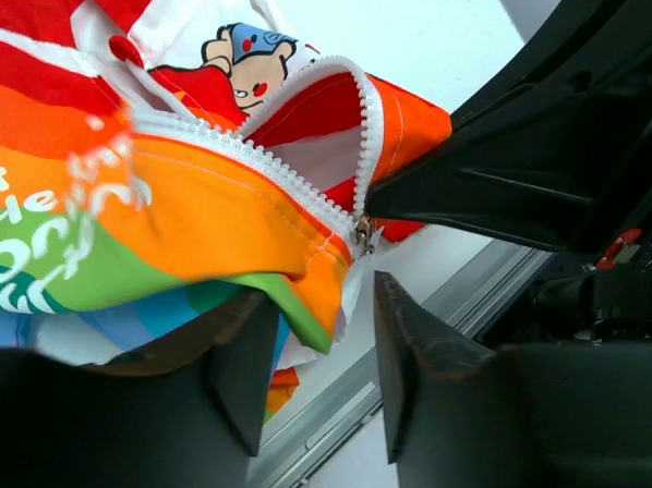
[INFO] the metal zipper slider distance (gripper tips): 0.03 metres
